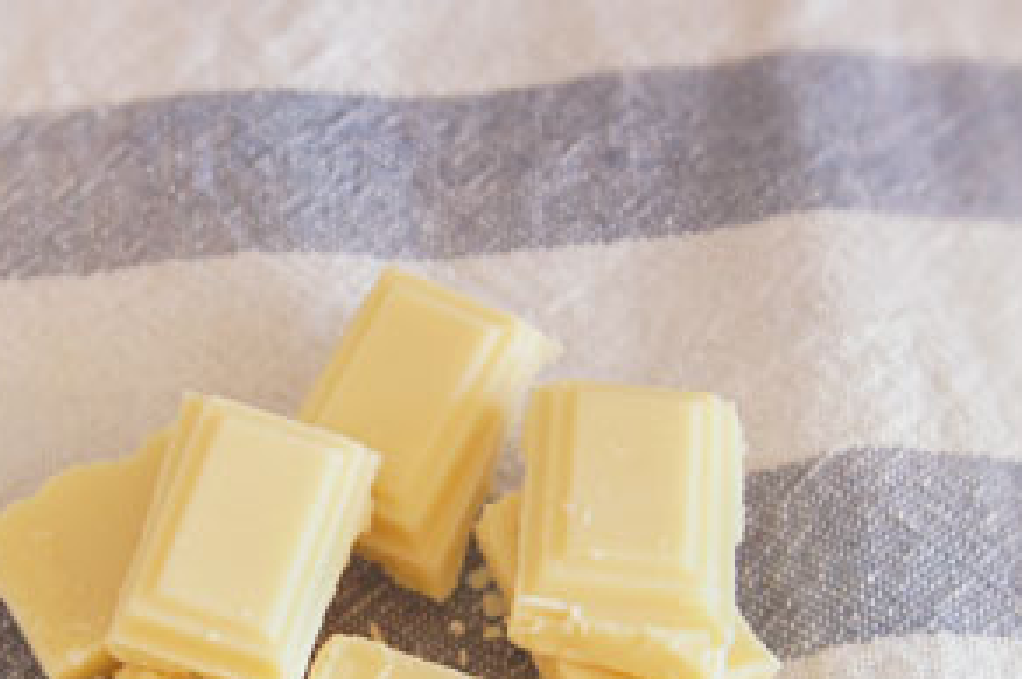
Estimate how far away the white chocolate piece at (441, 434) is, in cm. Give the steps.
Endpoints: (468, 295), (360, 554)
Physical span ≈ 2.8 cm
Span in the image = √((468 − 360)² + (554 − 295)²) = 281 px
Focal length ≈ 3030 px
Distance = focal length × physical span ÷ span in the image = 3030 × 2.8 ÷ 281 = 30.2 cm
